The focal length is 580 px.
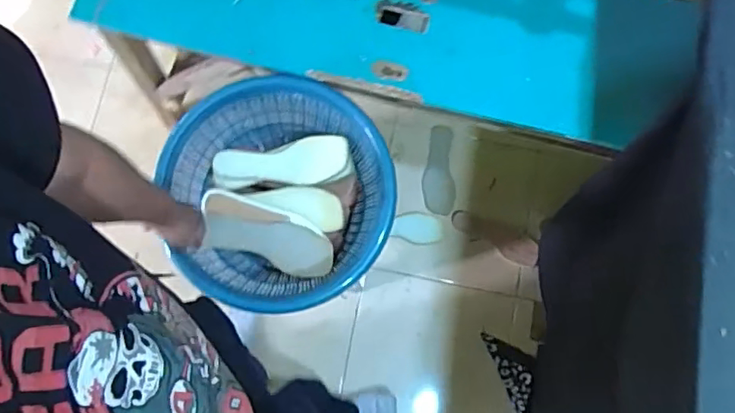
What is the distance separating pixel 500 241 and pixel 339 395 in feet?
1.905

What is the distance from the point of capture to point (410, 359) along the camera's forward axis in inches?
59.72

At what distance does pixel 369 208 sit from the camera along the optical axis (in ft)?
3.478

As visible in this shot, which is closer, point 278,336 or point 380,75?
point 380,75

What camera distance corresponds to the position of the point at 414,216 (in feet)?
5.106

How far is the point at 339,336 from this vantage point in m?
1.517

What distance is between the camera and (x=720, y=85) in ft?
2.266

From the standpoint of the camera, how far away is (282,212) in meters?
1.067

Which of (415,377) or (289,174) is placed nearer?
(289,174)

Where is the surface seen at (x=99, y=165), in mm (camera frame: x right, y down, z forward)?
(-247, -37, 530)

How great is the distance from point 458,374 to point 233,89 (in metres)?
0.948

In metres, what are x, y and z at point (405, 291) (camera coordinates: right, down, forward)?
(0.104, 0.231, 1.556)

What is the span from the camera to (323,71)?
0.988 meters

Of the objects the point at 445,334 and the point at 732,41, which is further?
the point at 445,334

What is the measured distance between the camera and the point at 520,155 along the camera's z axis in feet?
5.308

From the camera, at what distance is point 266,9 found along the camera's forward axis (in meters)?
1.016

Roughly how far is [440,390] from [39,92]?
1.287m

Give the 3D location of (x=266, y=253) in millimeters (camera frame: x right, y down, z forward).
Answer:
(-184, 86, 1055)

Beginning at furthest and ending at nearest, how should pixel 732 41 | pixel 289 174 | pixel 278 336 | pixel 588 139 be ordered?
pixel 278 336 → pixel 289 174 → pixel 588 139 → pixel 732 41

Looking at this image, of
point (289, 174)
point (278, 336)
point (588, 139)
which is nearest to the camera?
point (588, 139)

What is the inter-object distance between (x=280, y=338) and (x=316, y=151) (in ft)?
1.863

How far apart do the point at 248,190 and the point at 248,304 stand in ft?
0.769

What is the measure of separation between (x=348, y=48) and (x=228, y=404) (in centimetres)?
69.0
